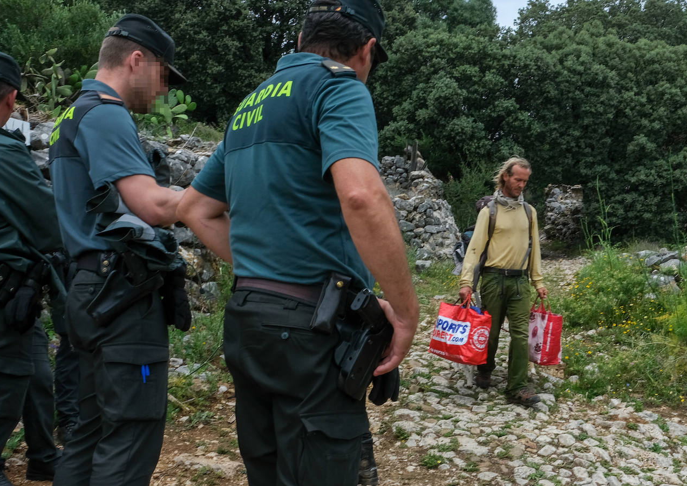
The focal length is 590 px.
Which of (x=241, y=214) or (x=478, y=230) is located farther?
(x=478, y=230)

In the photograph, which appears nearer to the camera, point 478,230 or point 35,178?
point 35,178

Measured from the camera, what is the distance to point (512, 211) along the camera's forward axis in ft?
18.4

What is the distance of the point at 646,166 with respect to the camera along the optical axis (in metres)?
22.9

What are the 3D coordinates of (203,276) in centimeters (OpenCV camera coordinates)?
(-172, 41, 725)

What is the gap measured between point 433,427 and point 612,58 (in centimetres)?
2372

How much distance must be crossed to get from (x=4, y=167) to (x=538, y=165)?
918 inches

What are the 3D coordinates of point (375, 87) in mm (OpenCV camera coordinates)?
(1412, -6797, 25637)

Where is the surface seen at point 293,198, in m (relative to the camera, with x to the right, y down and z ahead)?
(-0.16, -0.14, 1.87)

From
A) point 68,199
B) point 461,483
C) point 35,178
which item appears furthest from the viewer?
point 461,483

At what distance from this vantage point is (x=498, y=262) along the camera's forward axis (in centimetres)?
557

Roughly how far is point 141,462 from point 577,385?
198 inches

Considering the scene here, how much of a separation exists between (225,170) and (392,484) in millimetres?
2725

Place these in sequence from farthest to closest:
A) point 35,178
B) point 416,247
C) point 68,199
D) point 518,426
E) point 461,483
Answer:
1. point 416,247
2. point 518,426
3. point 461,483
4. point 35,178
5. point 68,199

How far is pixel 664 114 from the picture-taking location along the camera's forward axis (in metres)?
22.9

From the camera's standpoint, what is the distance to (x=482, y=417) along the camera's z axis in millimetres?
5172

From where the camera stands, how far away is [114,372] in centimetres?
218

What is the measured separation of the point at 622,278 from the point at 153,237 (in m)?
8.09

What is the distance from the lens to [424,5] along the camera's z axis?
32.3 m

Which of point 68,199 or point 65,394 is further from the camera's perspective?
point 65,394

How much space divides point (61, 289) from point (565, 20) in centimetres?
3580

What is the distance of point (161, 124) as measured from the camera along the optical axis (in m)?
9.37

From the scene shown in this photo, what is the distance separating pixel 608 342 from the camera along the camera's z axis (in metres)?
7.45
